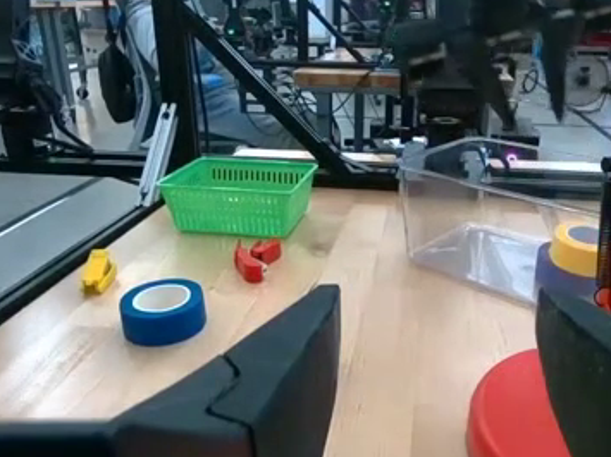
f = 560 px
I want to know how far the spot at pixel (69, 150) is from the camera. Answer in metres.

0.883

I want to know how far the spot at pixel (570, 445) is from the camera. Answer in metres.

0.086

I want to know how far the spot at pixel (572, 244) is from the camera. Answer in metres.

0.420

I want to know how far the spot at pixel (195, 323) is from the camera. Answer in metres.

0.440

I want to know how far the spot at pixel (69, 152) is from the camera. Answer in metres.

0.880

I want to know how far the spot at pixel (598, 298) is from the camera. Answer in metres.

0.274

